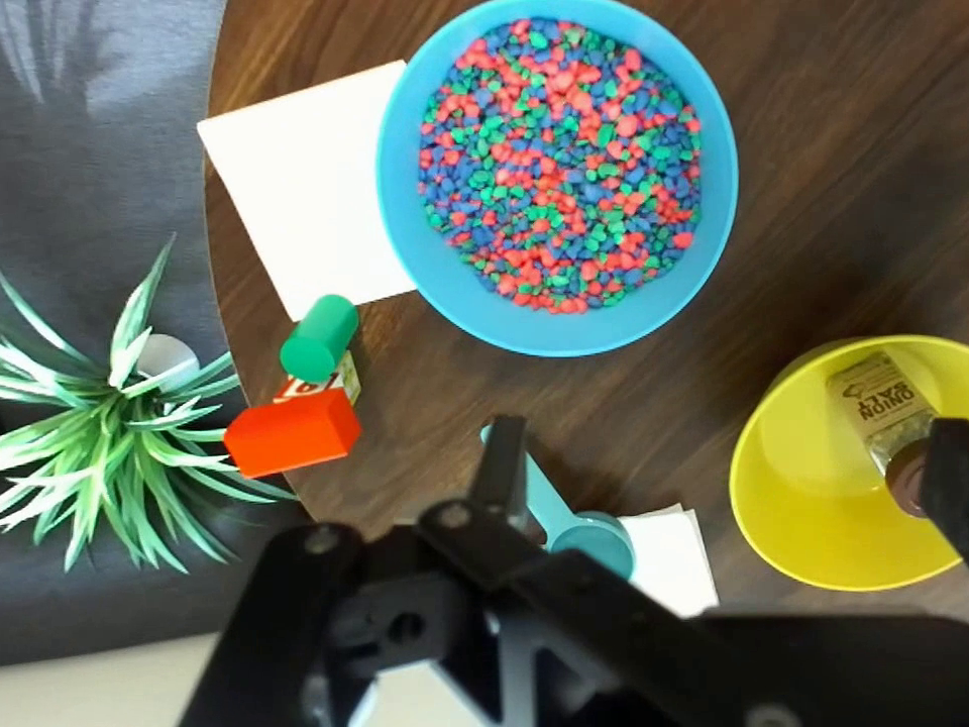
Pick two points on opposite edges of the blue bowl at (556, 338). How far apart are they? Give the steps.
True span ≈ 17.6 cm
Opposite edges: (375, 179), (737, 179)
Span in pixels = 737 − 375 = 362 px
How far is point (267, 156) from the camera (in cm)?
41.4
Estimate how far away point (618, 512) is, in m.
0.523
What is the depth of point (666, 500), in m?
0.520
